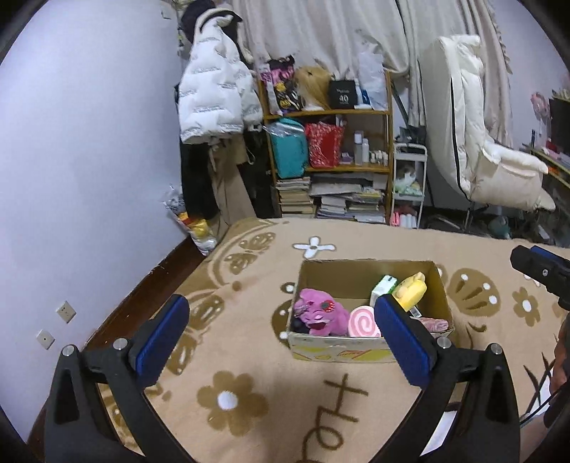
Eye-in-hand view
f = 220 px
farther item, the small white cart at pixel x=410, y=185 vs the blanket at pixel x=257, y=392 ... small white cart
farther item, the yellow plush at pixel x=410, y=290 vs the green-white carton at pixel x=383, y=287 ... green-white carton
farther item, the cluttered wooden shelf at pixel x=331, y=157 vs the purple plush at pixel x=322, y=313 ... cluttered wooden shelf
farther item, the pink swirl roll toy at pixel x=362, y=322 vs the cardboard box at pixel x=367, y=351 ... pink swirl roll toy
farther item, point x=99, y=257 vs point x=409, y=164 ... point x=409, y=164
